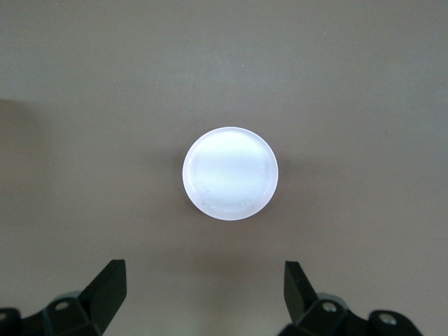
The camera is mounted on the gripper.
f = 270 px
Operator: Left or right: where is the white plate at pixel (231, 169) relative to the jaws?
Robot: right
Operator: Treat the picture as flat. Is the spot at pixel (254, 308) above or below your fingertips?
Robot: below
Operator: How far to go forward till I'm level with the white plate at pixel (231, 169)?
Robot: 37.7 centimetres
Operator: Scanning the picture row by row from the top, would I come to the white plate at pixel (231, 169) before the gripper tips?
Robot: yes
